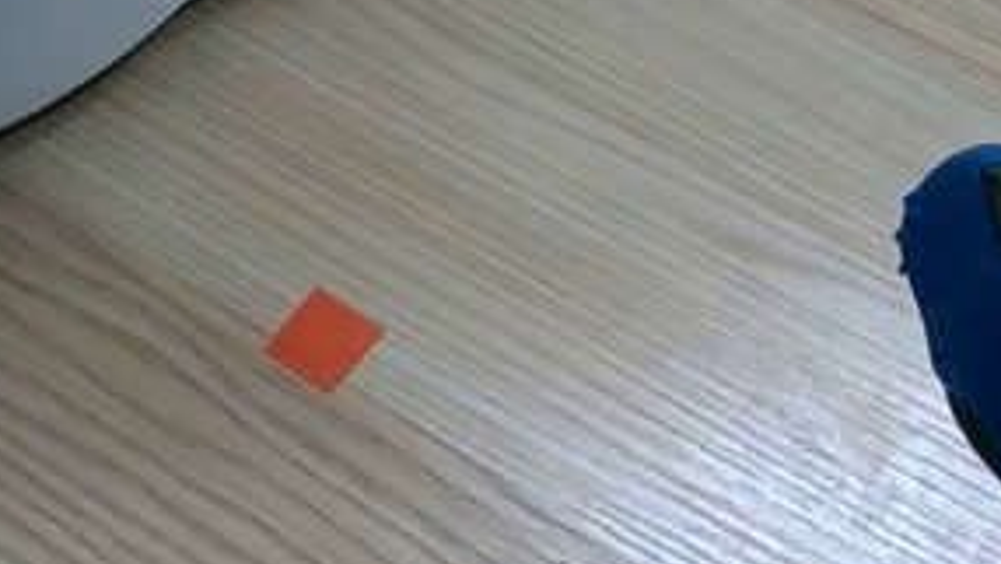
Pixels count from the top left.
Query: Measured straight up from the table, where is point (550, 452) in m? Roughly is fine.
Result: ~0.00 meters
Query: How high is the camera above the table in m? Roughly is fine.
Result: ~0.28 meters
